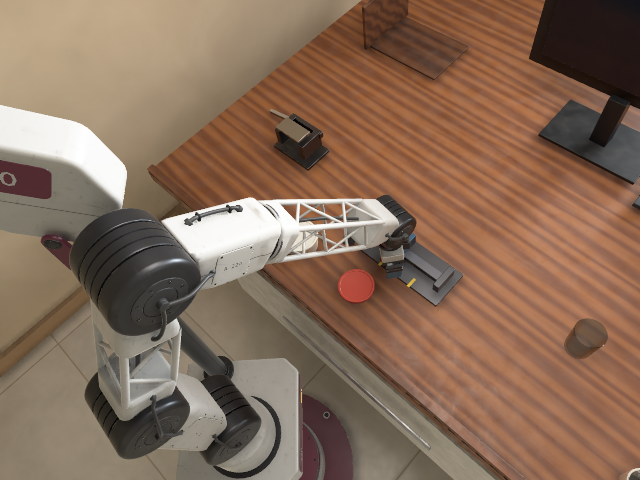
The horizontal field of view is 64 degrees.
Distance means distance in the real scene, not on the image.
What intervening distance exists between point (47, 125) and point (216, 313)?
1.798m

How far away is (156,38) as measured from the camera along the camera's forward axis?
77.91 inches

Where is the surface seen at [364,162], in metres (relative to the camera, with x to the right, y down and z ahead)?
(0.141, -0.245, 1.628)

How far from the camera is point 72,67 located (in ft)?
5.906

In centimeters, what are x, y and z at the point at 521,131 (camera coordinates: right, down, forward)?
(63.2, -34.0, 161.4)

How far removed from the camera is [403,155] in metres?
1.623

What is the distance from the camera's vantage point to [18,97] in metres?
1.722

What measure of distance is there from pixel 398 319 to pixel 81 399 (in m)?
1.600

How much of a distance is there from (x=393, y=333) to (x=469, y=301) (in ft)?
0.718

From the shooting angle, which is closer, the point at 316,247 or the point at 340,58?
the point at 316,247

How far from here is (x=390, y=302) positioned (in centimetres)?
138.1

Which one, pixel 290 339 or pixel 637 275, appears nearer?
pixel 637 275

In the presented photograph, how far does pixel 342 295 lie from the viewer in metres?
1.396

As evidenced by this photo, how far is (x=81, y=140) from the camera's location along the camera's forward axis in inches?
25.75

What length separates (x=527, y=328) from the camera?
1.301 m

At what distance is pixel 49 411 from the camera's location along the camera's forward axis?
2.229 metres

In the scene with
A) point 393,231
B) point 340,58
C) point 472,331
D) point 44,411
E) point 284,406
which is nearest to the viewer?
point 393,231

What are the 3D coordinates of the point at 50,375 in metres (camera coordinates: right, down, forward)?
(-1.210, 0.608, 2.312)

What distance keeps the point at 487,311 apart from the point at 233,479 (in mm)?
796

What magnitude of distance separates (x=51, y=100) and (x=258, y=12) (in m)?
0.968

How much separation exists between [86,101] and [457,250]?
1444 mm

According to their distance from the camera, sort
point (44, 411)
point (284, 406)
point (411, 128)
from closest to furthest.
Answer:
point (284, 406)
point (411, 128)
point (44, 411)

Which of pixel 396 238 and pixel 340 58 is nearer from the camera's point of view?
pixel 396 238
